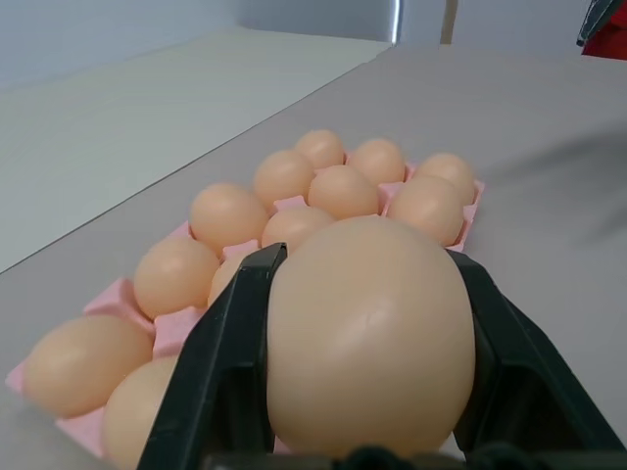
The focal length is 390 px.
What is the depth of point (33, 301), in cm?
21.0
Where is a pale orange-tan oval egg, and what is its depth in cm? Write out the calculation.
Pixel: (340, 191)
Edge pixels: (307, 198), (374, 186)
Apparent span = sqrt((374 - 307)**2 + (198 - 186)**2) = 68 px
Physical span ~ 3.9 cm
Distance from the camera = focal length * physical span / apparent span = 390 * 3.9 / 68 = 22.4 cm
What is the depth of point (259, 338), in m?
0.063
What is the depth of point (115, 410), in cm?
12.0
